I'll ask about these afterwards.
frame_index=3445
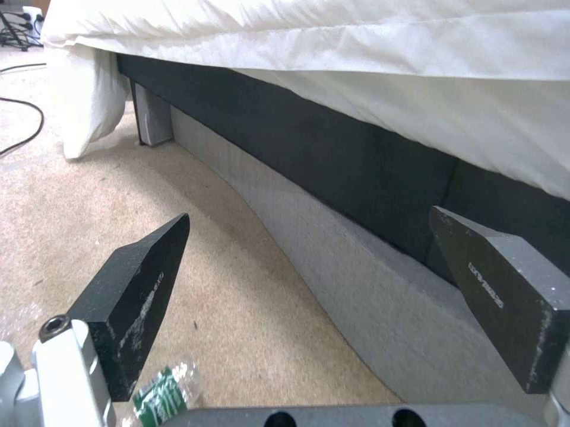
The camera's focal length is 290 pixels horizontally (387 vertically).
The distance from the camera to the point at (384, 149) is 15 inches.
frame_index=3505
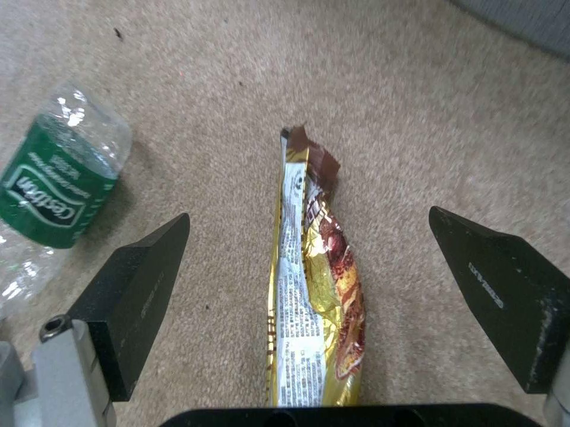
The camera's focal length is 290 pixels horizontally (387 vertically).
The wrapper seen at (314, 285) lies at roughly 8 inches from the camera.
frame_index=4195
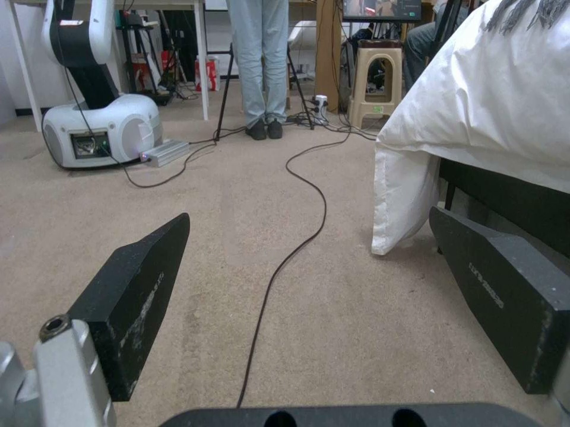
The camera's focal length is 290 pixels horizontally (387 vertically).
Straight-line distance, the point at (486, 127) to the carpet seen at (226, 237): 30 inches.
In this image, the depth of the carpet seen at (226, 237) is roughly 39 inches.
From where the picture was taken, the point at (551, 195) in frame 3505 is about 8 inches away.
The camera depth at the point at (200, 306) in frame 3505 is 9 inches.
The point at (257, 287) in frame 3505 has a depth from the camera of 9 inches.
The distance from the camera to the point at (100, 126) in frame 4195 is 57 inches.
